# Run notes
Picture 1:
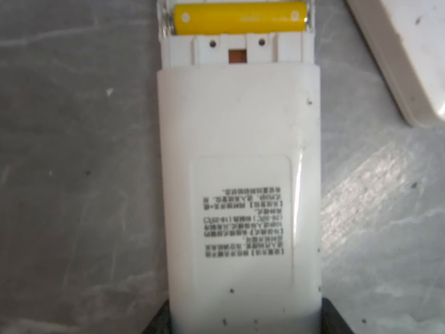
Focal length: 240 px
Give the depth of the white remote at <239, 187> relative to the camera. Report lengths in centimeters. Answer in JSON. {"answer_cm": 8}
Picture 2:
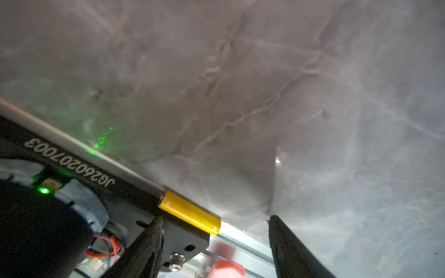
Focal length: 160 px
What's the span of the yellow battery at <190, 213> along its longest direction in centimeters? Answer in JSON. {"answer_cm": 4}
